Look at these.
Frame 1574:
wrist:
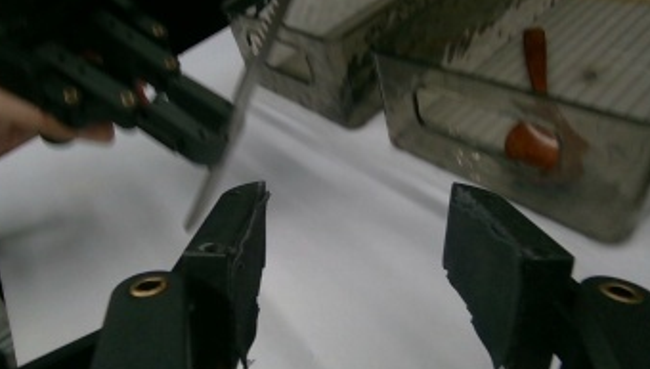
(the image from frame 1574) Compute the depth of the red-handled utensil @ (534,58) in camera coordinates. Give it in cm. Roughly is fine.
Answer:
The camera is 31 cm from the red-handled utensil @ (534,58).
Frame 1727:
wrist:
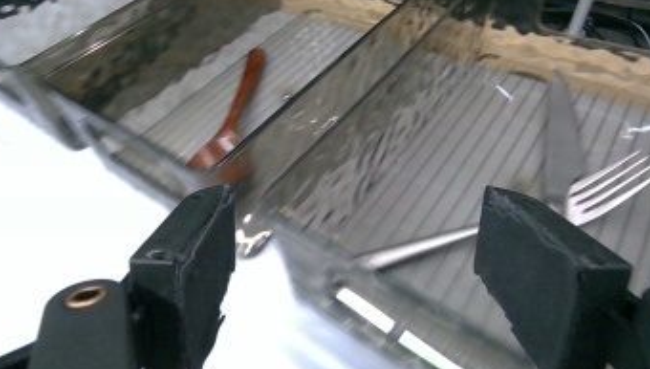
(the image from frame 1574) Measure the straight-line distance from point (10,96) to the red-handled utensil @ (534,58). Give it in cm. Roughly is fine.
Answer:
About 33 cm apart.
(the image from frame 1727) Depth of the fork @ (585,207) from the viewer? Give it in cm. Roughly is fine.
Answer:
Approximately 24 cm.
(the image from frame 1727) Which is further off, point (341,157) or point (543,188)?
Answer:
I'd go with point (543,188).
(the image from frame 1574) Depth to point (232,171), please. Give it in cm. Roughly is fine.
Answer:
Roughly 32 cm from the viewpoint.
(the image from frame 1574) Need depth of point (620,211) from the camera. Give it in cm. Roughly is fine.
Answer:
I'd estimate 19 cm.
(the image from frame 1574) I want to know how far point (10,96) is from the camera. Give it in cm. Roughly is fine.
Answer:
Approximately 18 cm.
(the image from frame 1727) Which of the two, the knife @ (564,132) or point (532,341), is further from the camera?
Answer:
The knife @ (564,132).
